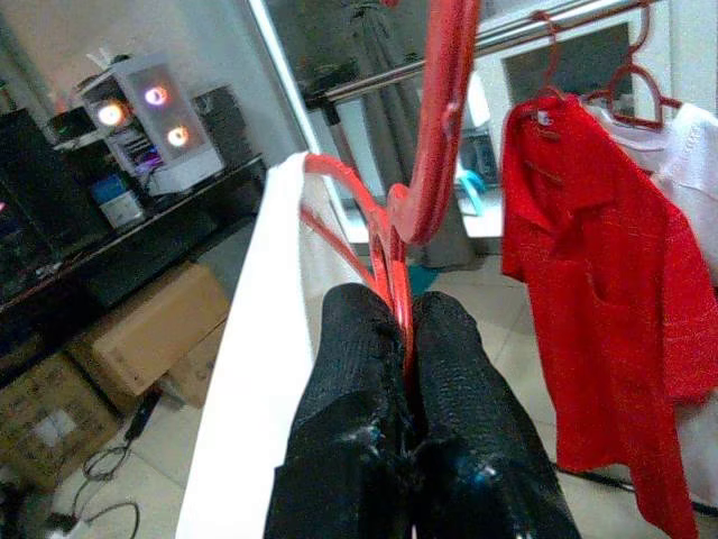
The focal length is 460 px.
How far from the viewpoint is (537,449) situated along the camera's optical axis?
0.06 meters

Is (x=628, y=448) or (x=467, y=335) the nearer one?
(x=467, y=335)

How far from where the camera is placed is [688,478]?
629mm

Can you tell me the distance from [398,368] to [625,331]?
548 mm

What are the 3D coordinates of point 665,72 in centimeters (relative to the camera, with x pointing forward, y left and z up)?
(79.4, -53.8, 33.6)

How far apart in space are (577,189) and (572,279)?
0.15 meters

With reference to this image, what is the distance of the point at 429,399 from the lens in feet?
0.21

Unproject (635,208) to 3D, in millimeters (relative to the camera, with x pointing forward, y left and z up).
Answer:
(439, -268, 54)

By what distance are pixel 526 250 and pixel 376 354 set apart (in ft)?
2.06

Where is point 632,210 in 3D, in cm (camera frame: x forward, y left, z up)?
(44.2, -26.7, 5.2)

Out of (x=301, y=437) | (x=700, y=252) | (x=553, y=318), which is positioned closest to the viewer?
(x=301, y=437)

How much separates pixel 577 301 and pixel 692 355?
156mm

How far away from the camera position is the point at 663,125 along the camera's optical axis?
41.3 cm

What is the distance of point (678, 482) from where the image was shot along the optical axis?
23.06 inches

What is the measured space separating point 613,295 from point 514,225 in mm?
178

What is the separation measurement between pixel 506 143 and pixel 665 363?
31.9 centimetres

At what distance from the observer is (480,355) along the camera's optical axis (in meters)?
0.07

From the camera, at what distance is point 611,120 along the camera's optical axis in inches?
18.84

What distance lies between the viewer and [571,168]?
18.76 inches

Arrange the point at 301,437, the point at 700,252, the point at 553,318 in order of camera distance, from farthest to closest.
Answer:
1. the point at 553,318
2. the point at 700,252
3. the point at 301,437

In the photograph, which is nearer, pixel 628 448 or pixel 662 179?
pixel 662 179

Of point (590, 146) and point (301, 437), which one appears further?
point (590, 146)

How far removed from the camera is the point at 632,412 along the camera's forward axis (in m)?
0.59
